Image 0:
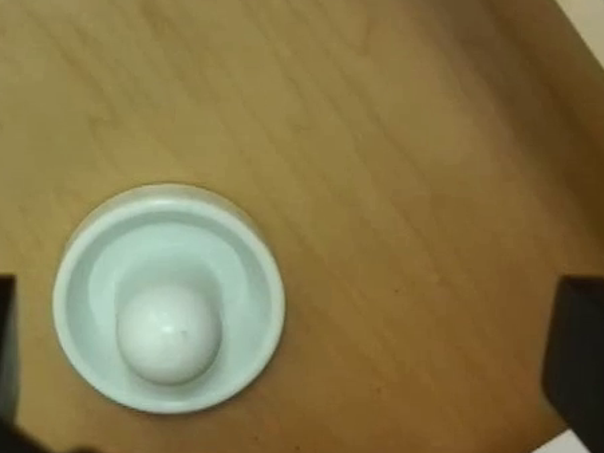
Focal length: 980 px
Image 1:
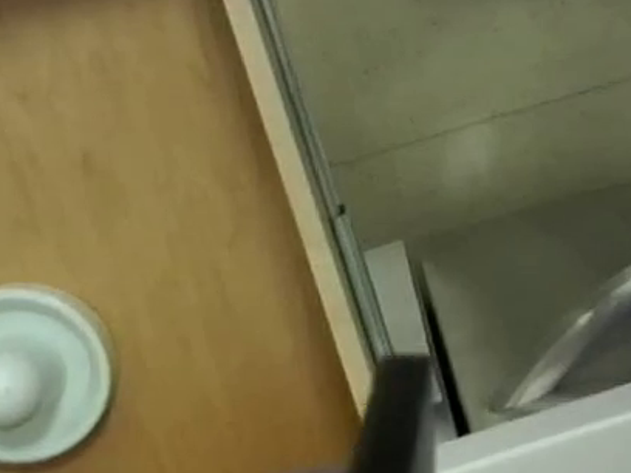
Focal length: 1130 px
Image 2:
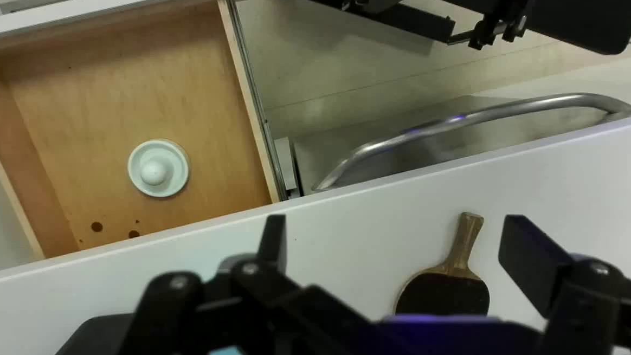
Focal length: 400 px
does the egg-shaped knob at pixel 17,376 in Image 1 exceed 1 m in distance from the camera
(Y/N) N
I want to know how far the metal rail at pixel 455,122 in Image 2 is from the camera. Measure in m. around 0.652 m
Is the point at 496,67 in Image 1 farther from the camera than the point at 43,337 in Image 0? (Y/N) Y
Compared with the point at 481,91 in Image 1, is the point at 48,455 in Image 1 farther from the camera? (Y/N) N
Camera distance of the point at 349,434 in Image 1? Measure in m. around 0.700 m
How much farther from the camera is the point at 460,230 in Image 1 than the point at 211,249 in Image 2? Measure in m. 0.681 m
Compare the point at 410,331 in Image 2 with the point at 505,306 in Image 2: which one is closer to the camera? the point at 410,331 in Image 2
